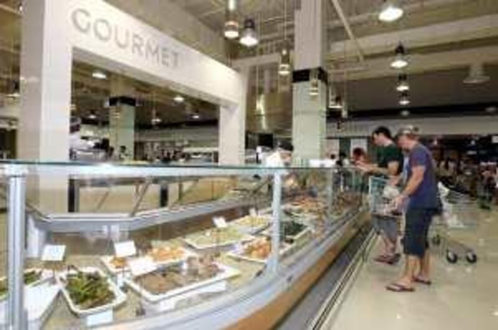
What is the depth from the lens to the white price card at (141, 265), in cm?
233.6
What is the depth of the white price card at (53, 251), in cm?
223.6
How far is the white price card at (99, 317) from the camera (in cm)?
173.0
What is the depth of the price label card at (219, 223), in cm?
339.9
